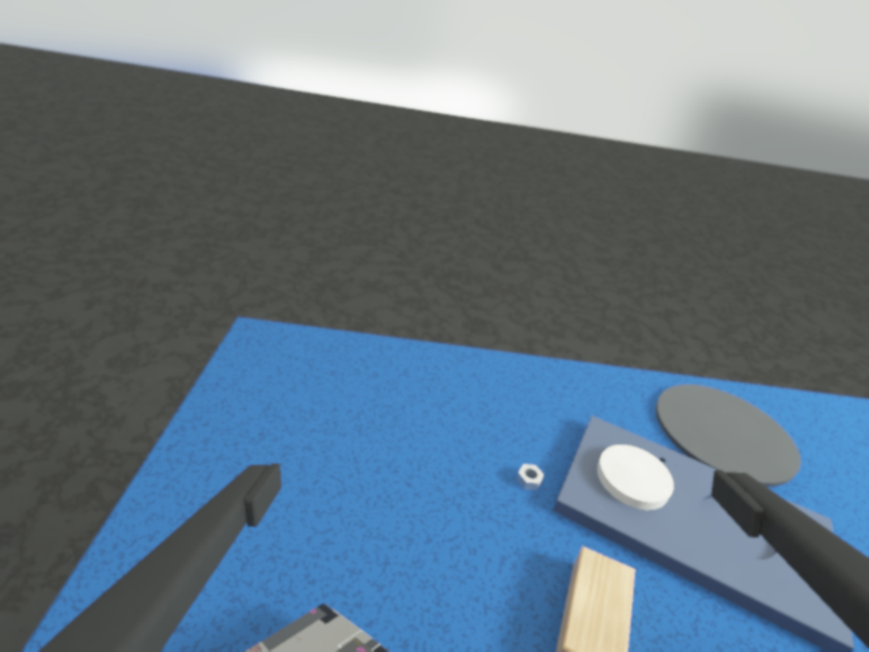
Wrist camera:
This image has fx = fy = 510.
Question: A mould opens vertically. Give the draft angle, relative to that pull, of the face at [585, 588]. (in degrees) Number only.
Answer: 90

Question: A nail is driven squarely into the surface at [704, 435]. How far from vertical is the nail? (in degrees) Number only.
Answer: 0

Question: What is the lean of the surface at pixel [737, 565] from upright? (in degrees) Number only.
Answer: 90

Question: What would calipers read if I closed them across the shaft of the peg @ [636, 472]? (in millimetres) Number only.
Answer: 42

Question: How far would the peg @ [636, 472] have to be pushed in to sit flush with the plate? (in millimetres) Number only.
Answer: 7

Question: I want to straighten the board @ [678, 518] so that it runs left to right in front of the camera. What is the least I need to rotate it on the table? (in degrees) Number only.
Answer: 28

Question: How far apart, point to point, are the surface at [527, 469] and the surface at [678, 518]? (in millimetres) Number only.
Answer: 85

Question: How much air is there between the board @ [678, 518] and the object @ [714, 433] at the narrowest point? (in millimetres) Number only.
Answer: 8

